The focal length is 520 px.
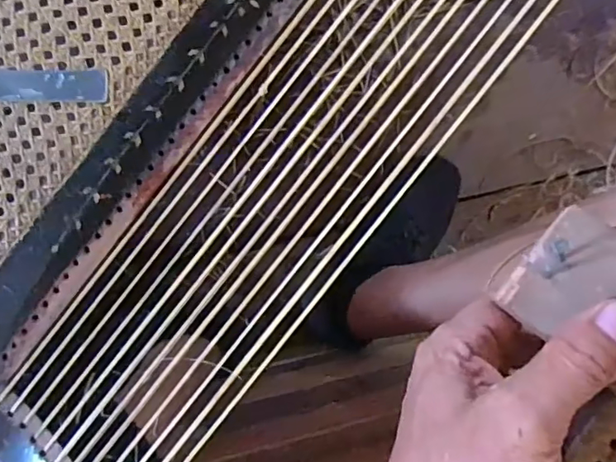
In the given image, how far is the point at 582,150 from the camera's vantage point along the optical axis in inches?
29.38

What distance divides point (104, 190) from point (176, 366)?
0.444 feet

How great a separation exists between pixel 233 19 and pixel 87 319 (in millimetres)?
242

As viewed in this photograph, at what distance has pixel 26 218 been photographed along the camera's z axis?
0.37 meters

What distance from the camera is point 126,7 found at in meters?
0.36

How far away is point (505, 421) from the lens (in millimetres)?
213

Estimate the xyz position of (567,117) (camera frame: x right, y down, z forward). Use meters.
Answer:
(0.348, -0.156, 0.741)

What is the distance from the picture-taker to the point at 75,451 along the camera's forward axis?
0.37 metres

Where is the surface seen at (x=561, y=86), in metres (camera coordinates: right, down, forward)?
(0.341, -0.198, 0.738)

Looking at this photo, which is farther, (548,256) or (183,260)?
(183,260)

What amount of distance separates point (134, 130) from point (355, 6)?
18.1 cm

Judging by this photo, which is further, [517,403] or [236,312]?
[236,312]

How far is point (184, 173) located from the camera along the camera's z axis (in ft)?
1.22

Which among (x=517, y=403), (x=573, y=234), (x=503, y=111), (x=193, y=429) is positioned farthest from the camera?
(x=503, y=111)

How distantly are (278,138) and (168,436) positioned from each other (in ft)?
0.70

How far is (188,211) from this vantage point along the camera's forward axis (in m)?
0.37

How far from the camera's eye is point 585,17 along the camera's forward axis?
0.74 meters

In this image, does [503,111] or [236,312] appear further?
[503,111]

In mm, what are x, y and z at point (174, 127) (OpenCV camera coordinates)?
(-97, -75, 367)

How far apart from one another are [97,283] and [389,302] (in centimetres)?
33.7

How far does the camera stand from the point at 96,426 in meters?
0.36

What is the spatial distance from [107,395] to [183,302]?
0.282 ft

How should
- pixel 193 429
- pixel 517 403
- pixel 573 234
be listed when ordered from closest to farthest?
pixel 517 403 < pixel 573 234 < pixel 193 429
